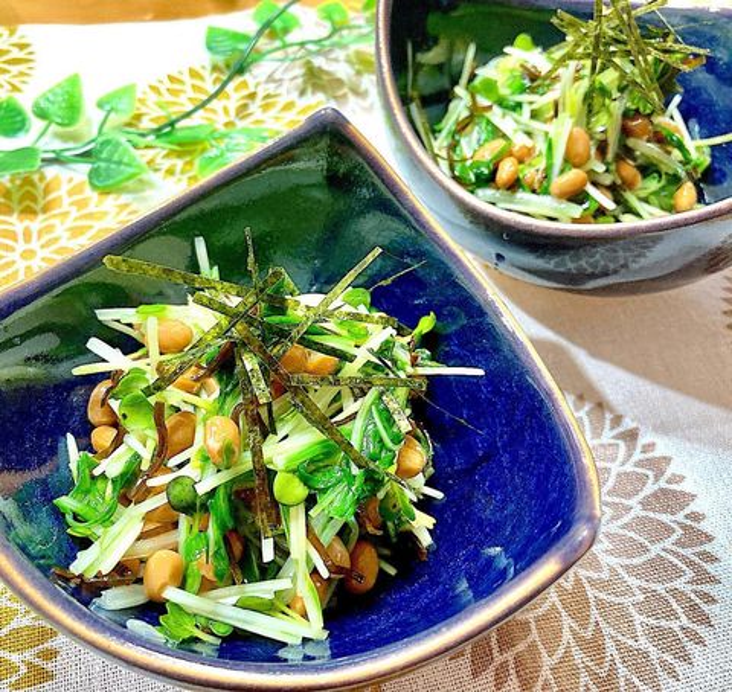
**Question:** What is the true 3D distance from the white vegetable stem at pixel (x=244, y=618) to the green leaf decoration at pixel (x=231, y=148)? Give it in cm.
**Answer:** 19.1 centimeters

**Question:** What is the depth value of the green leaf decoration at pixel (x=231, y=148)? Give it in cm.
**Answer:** 44.6 centimeters

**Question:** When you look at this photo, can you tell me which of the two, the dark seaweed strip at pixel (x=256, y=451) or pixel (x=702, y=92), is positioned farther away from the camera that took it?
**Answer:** pixel (x=702, y=92)

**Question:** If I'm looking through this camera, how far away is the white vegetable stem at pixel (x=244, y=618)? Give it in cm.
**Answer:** 30.1 centimeters

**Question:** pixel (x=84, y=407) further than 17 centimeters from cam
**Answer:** yes

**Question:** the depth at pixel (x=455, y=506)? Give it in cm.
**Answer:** 33.4 centimeters

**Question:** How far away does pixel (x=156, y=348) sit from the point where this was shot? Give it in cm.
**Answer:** 33.2 centimeters

